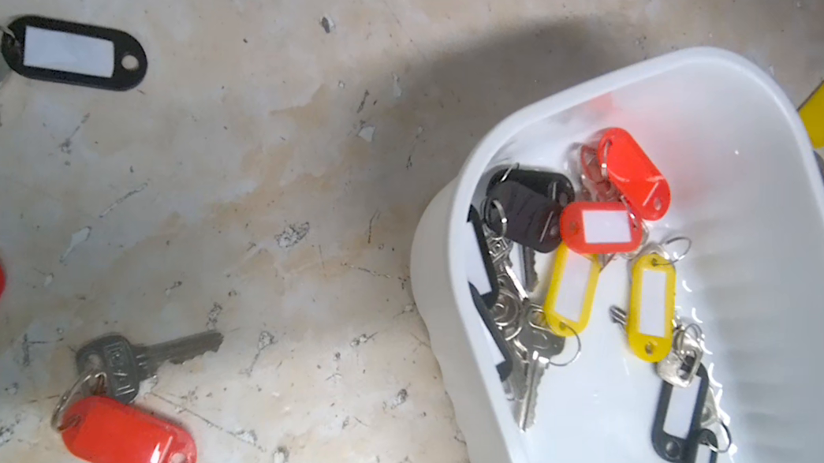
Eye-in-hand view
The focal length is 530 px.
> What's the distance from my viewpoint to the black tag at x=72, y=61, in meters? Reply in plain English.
The black tag at x=72, y=61 lies at roughly 0.196 meters from the camera.
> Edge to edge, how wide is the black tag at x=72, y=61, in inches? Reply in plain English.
The width of the black tag at x=72, y=61 is 0.9 inches.
